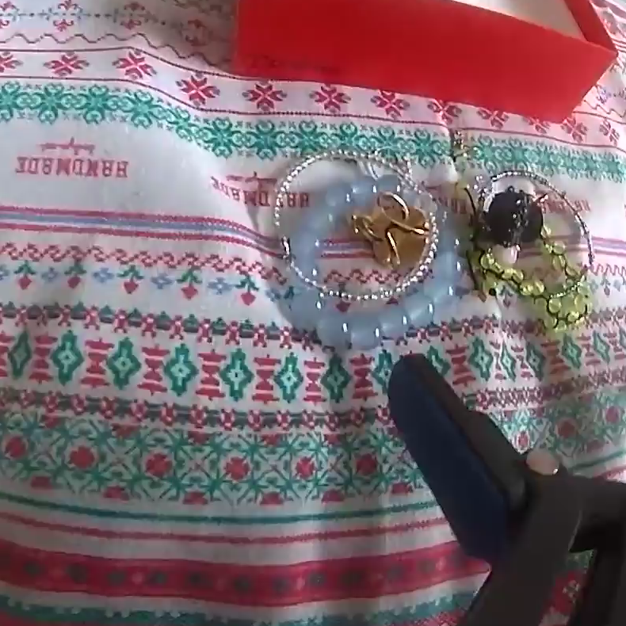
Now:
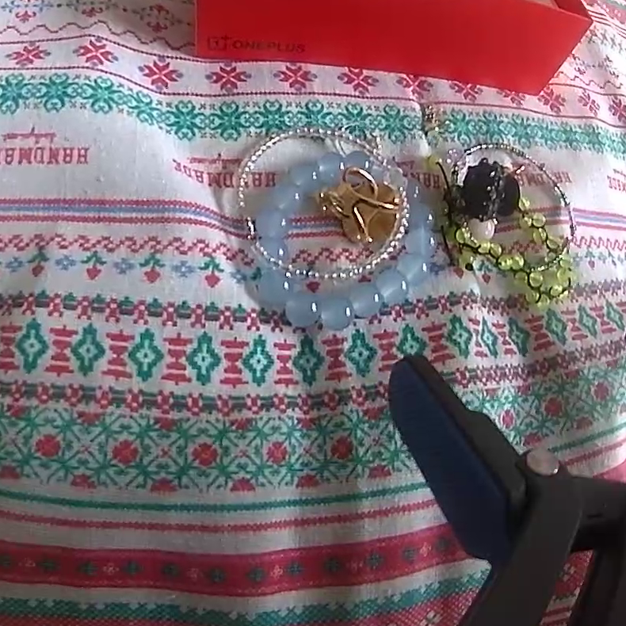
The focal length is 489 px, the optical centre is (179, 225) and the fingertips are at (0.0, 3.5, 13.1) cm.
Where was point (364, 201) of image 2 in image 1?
[396, 225]
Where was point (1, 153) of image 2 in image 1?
[39, 163]
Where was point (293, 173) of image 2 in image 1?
[327, 194]
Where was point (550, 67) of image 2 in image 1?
[574, 97]
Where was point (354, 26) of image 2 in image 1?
[389, 50]
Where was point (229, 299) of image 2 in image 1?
[263, 317]
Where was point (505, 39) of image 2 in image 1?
[533, 68]
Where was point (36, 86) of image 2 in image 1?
[76, 97]
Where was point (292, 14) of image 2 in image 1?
[330, 37]
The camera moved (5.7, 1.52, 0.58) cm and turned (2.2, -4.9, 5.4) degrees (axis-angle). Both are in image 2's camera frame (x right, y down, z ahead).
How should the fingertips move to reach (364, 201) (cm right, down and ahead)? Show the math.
In image 1: (396, 225)
Lens distortion: too large to triangulate
Depth by eye ≈ 17.0 cm
Right of the camera ≈ 6.7 cm
Down from the camera ≈ -0.9 cm
From the fingertips = (right, down, depth) - fingertips = (6.7, -0.9, 17.0) - (0.0, 3.5, 13.1) = (6.7, -4.4, 3.9) cm
Between the fingers? no
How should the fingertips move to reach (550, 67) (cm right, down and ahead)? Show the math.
In image 1: (574, 97)
Lens distortion: too large to triangulate
Depth by eye ≈ 17.5 cm
Right of the camera ≈ 17.7 cm
Down from the camera ≈ -7.5 cm
From the fingertips = (right, down, depth) - fingertips = (17.7, -7.5, 17.5) - (0.0, 3.5, 13.1) = (17.7, -11.0, 4.4) cm
Between the fingers? no
